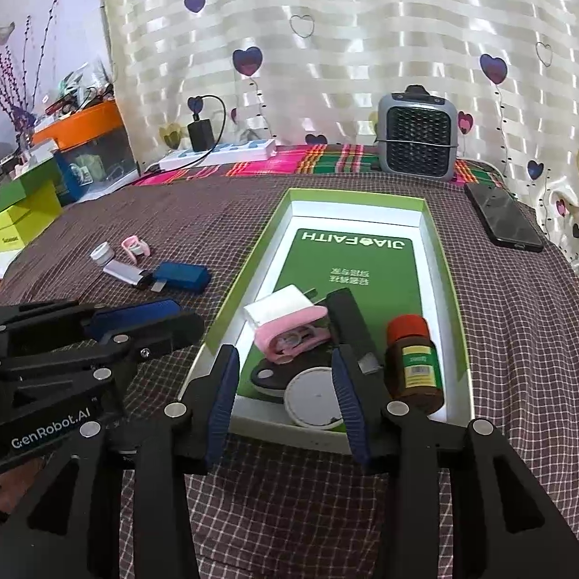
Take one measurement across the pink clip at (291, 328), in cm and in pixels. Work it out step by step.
True span ≈ 2.5 cm
Edges: (286, 314), (301, 352)
Apparent span = √((301 − 286)² + (352 − 314)²) = 41 px
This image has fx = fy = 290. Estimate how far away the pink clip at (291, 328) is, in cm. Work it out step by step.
Depth = focal length × true span / apparent span = 290 × 2.5 / 41 = 17.7 cm
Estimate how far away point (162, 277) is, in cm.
25.3
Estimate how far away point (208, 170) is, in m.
0.54
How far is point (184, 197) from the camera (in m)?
0.43
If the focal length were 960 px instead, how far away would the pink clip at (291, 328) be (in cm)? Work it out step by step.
Depth = focal length × true span / apparent span = 960 × 2.5 / 41 = 58.5 cm
